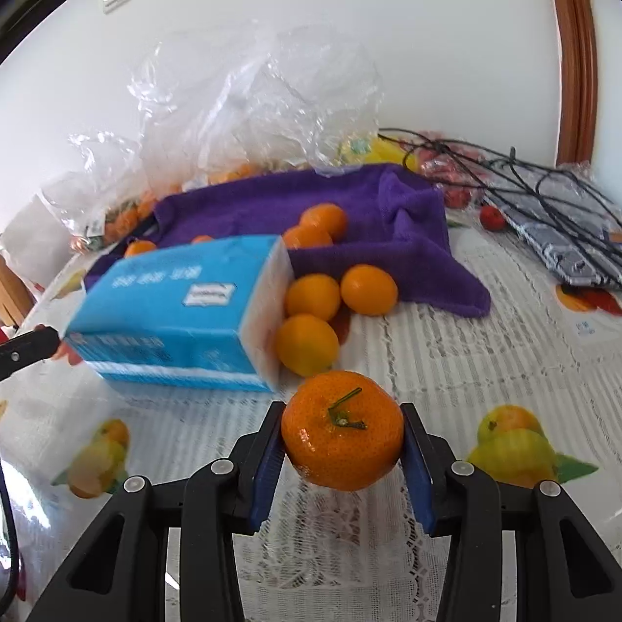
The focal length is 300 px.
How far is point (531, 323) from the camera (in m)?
0.180
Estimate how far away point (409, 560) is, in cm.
9.7
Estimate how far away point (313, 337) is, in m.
0.159
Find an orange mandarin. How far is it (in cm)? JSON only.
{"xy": [343, 430], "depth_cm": 9.1}
